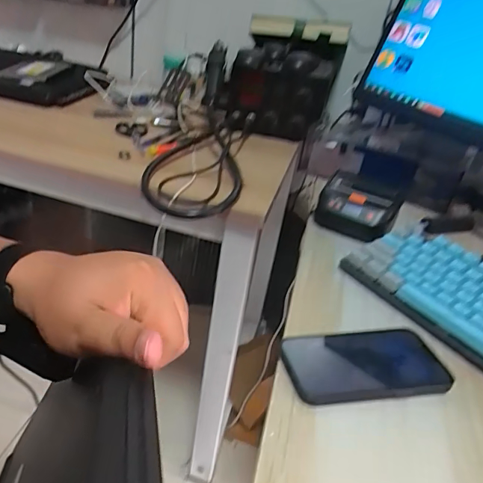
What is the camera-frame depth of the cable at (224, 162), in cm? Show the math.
Opposite edges: (148, 203), (236, 160)
Physical span across the line of sight ≈ 16.7 cm
Apparent span = sqrt((236 - 148)^2 + (203 - 160)^2) = 98 px
Focal length ≈ 450 px
Depth = focal length * physical span / apparent span = 450 * 16.7 / 98 = 76.7 cm
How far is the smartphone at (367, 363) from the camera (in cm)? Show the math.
Opposite edges: (287, 373), (440, 361)
Physical span across the line of sight ≈ 14.4 cm
Apparent span = sqrt((440 - 287)^2 + (373 - 361)^2) = 153 px
Depth = focal length * physical span / apparent span = 450 * 14.4 / 153 = 42.4 cm
